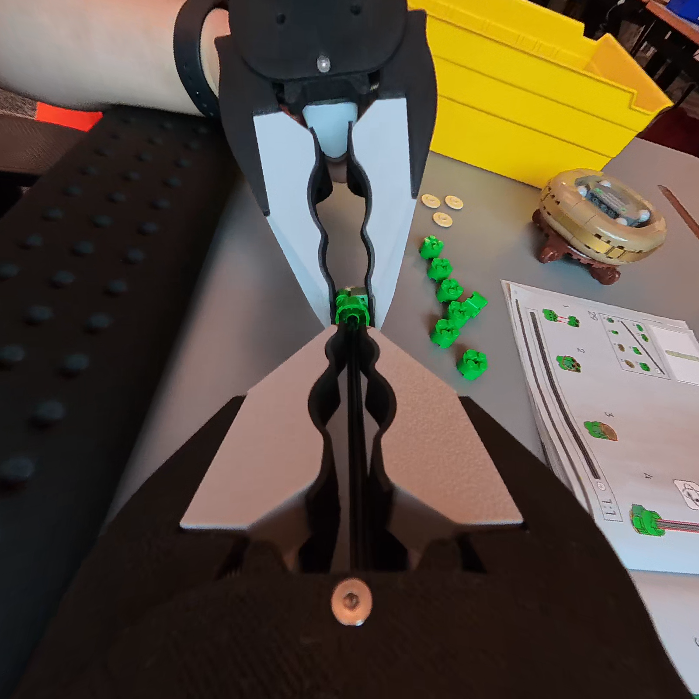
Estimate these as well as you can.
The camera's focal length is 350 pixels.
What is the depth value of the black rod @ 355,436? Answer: about 11cm
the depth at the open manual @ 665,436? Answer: about 22cm
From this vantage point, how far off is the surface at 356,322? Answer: about 17cm
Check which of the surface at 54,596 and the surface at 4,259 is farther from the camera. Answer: the surface at 4,259
